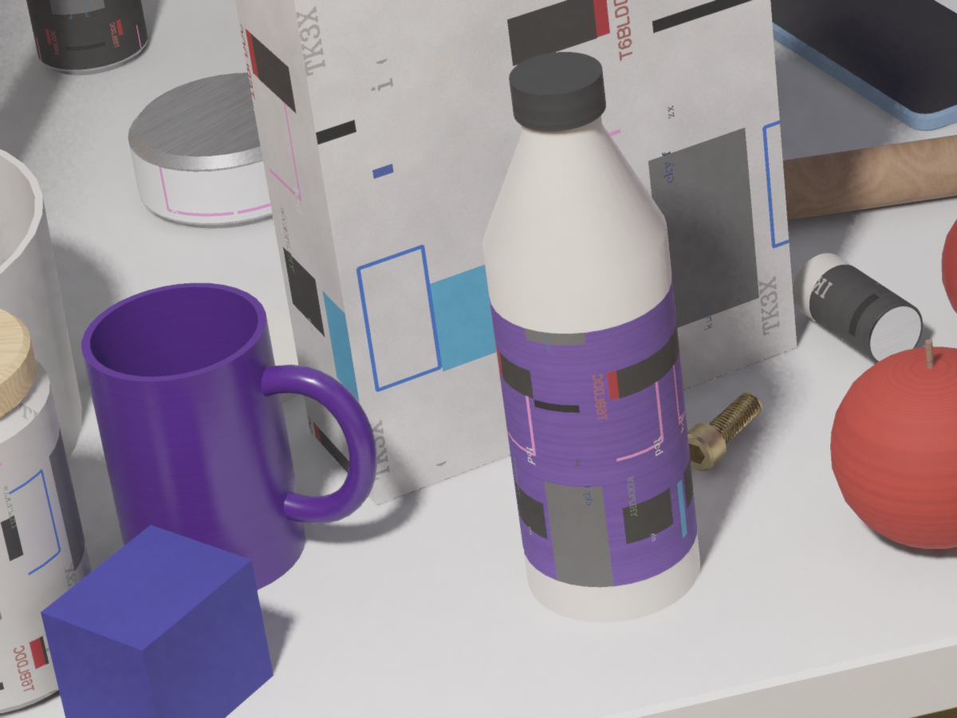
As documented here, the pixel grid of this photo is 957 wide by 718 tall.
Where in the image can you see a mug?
[213, 424]

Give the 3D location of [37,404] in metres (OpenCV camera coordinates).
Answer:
(-0.145, 0.015, 1.051)

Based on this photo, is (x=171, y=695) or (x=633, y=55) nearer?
(x=171, y=695)

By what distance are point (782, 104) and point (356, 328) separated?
1.106 feet

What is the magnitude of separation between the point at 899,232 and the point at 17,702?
42.4 cm

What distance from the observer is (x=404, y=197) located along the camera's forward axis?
111.6 cm

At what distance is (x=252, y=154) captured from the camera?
1346 millimetres

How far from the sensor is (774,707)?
1060 mm

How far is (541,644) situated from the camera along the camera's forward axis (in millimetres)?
1087

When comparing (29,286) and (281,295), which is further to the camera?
(281,295)

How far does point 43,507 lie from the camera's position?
1.060 metres

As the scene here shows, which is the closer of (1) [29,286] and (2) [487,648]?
(2) [487,648]

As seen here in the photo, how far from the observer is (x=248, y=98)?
1388mm

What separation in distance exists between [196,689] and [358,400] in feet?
0.459

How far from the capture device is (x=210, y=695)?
1.063m

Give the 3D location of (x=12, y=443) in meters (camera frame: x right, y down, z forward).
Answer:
(-0.152, 0.028, 1.040)

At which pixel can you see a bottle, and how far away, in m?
(588, 358), 1.037 m

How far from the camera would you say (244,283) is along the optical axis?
1321 mm

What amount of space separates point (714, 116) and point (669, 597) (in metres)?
0.184
